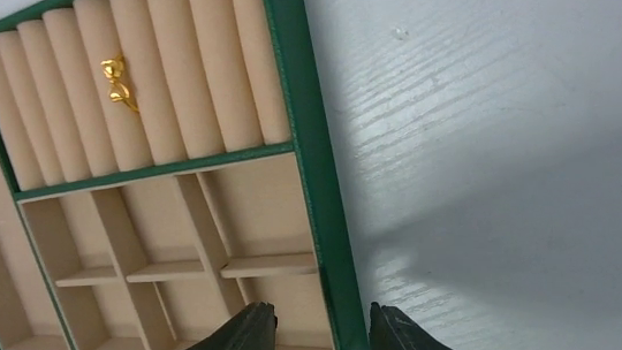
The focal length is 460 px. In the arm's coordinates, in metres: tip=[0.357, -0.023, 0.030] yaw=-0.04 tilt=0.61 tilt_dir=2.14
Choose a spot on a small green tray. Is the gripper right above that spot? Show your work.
Small green tray: at (286, 88)
Spot straight below the gripper: (323, 281)
Gap right in the image ≈ -0.014 m
Gap up in the image ≈ 0.064 m
Image right, in the arm's axes = (cos(yaw), sin(yaw)) = (cos(-0.04), sin(-0.04)) = (0.999, -0.040)
Image up, in the arm's axes = (-sin(yaw), cos(yaw)) = (0.040, 0.999)
Move = gap right · image right + gap up · image up = -0.014 · (0.999, -0.040) + 0.064 · (0.040, 0.999) = (-0.011, 0.064) m
Goal = tip + move = (0.357, -0.023) + (-0.011, 0.064) = (0.346, 0.041) m
Length of the move = √((-0.011)² + 0.064²) = 0.065 m
Lined up (within 0.02 m)? 0.065 ≥ 0.02, so no
